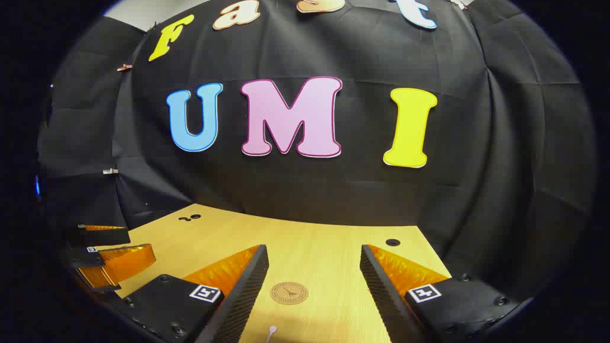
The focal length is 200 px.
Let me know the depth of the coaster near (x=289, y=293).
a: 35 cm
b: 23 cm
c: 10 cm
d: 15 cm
a

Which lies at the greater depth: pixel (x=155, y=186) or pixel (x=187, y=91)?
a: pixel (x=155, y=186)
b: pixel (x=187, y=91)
a

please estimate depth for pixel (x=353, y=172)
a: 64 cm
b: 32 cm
a

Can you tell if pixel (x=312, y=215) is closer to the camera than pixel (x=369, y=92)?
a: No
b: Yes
a

